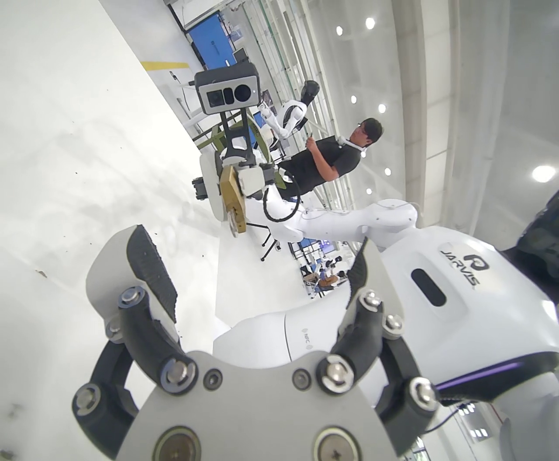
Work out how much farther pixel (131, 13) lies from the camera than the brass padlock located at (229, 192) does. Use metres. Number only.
2.12
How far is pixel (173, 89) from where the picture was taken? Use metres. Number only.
2.63
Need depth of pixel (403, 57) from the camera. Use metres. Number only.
3.11
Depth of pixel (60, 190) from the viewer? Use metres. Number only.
0.20
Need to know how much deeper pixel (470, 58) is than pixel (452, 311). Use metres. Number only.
2.02
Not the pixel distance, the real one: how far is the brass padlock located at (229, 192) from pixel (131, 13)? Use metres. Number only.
3.76
